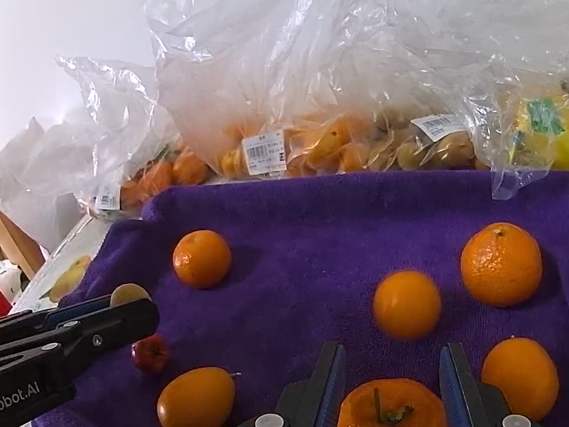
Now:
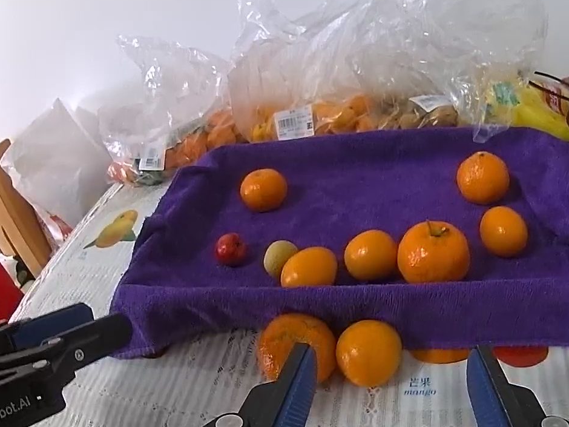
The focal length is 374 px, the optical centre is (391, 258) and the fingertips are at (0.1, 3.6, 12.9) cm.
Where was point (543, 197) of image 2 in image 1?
out of view
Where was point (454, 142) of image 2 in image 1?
[467, 194]
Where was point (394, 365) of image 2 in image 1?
out of view
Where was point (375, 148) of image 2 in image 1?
[354, 199]
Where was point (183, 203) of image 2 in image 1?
[110, 273]
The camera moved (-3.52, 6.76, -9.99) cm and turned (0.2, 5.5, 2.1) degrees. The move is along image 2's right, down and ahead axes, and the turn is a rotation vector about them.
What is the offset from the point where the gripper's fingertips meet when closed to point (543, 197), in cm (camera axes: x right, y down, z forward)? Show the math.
In image 1: out of view, so can't triangulate
Depth by eye ≈ 27.6 cm
Right of the camera ≈ 12.1 cm
Down from the camera ≈ -4.8 cm
Offset = (right, down, depth) − fingertips = (12.1, -4.8, 27.6) − (0.1, 3.6, 12.9) = (12.0, -8.4, 14.7) cm
Between the fingers? no
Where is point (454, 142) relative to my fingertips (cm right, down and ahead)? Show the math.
In image 1: (467, 194)
Lens distortion: too large to triangulate
Depth by eye ≈ 33.6 cm
Right of the camera ≈ 6.0 cm
Down from the camera ≈ -10.9 cm
Offset = (right, down, depth) − fingertips = (6.0, -10.9, 33.6) − (0.1, 3.6, 12.9) = (5.9, -14.5, 20.7) cm
Between the fingers? no
